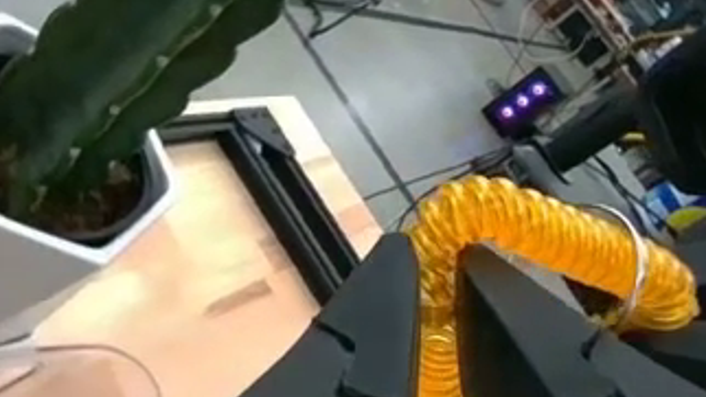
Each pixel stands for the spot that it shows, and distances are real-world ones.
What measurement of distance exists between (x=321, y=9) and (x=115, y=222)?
10.280 feet

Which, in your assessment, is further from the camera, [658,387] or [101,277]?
[101,277]

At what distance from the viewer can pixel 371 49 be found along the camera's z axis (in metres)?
3.63

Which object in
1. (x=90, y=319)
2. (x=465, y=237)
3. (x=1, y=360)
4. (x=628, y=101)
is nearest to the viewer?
(x=465, y=237)

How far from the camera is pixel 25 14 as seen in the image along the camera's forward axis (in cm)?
191.5

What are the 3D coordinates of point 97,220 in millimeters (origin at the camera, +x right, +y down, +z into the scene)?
(-120, 10, 339)

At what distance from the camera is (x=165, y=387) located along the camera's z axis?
478 millimetres

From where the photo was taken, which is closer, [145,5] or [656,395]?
[656,395]

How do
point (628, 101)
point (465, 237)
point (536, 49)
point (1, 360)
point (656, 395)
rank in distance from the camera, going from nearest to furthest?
point (656, 395)
point (465, 237)
point (1, 360)
point (628, 101)
point (536, 49)

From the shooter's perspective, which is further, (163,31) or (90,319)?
(90,319)

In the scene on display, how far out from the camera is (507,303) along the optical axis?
8.3cm

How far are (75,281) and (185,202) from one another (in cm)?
28.2

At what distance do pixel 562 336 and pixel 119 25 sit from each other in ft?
0.81

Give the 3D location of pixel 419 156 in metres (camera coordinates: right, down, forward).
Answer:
(0.310, -0.197, 3.275)

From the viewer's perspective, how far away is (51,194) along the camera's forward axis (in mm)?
325

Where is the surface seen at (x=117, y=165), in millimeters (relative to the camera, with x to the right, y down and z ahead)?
(-121, -18, 370)

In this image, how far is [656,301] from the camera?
11.5cm

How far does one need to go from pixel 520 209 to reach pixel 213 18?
198 millimetres

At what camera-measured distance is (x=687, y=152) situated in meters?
0.21

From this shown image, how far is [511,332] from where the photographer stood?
7.6 centimetres

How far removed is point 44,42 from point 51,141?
0.139ft

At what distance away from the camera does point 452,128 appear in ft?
12.51

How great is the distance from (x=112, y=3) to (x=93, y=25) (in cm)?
1.3
